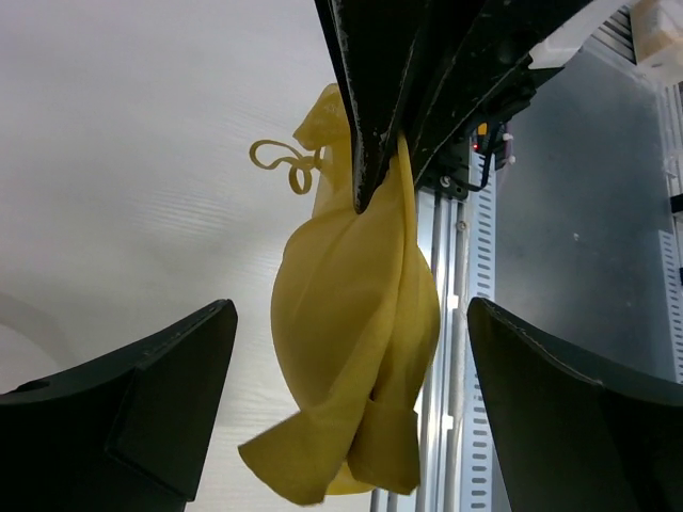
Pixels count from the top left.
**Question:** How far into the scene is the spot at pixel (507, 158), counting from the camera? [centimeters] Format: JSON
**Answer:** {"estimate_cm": 52.6}

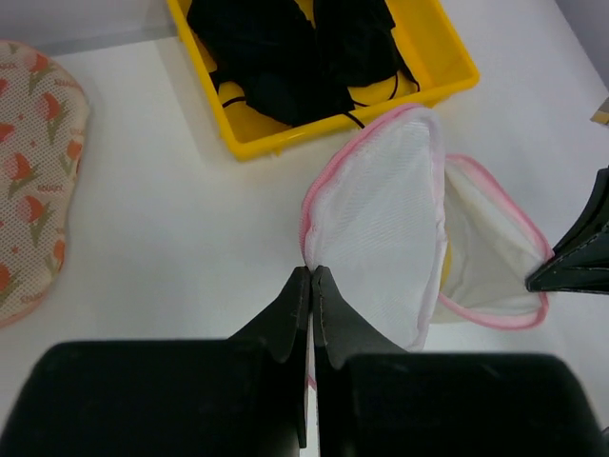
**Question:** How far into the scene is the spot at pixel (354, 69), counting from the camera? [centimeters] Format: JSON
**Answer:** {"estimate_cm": 51.6}

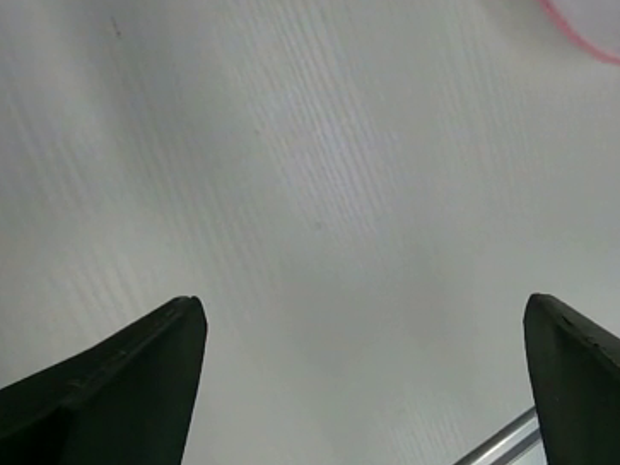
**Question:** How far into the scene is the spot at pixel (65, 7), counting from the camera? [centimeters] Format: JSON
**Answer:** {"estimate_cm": 23.9}

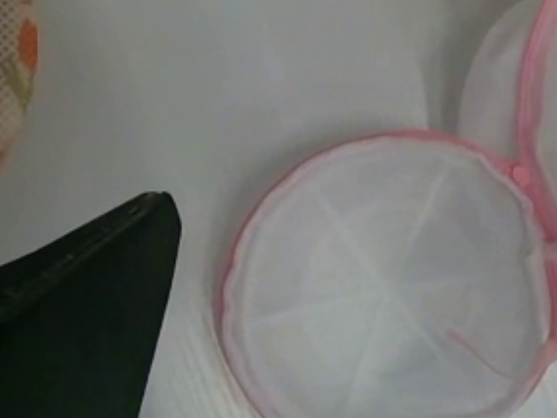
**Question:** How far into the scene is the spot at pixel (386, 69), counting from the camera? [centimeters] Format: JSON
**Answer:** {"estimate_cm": 38.4}

